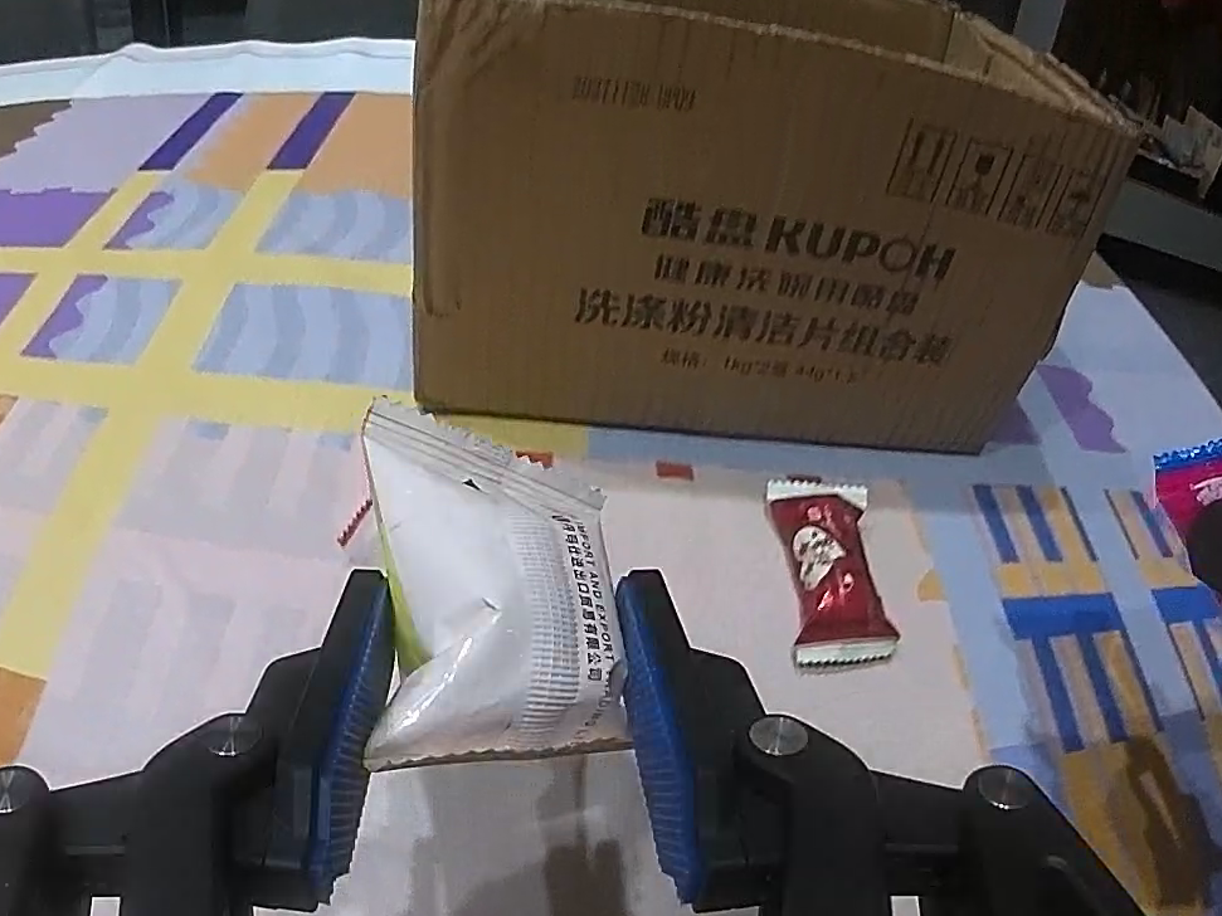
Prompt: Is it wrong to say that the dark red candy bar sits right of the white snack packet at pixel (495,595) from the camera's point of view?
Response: no

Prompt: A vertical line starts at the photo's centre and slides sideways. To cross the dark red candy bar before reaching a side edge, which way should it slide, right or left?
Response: right

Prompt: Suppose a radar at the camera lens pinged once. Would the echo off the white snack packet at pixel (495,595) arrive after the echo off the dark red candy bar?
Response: no

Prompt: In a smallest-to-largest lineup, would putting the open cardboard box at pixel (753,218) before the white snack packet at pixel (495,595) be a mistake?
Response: yes

